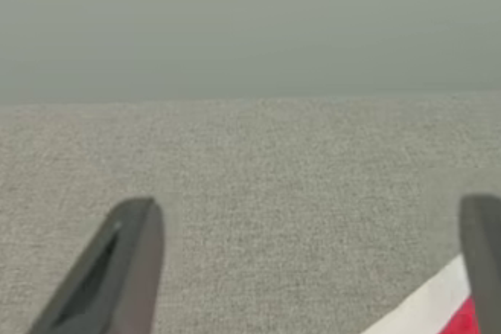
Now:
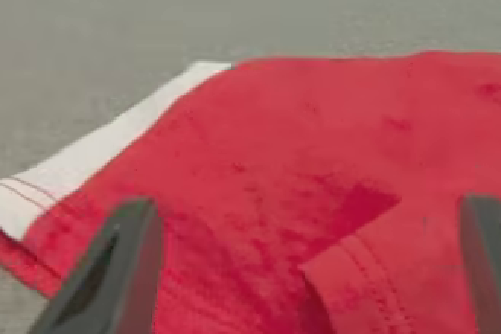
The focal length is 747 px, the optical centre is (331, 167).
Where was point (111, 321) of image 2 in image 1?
on the gripper
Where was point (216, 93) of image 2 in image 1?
out of view
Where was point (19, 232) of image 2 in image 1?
out of view
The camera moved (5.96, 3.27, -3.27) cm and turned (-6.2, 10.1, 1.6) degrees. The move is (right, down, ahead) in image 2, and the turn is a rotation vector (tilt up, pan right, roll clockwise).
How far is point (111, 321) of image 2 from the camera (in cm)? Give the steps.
Same point in image 1: it moves with the camera, so can't triangulate
Estimated depth ~ 8.2 cm
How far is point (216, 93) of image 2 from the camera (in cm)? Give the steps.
Same point in image 1: out of view, so can't triangulate
Estimated depth ~ 26.0 cm
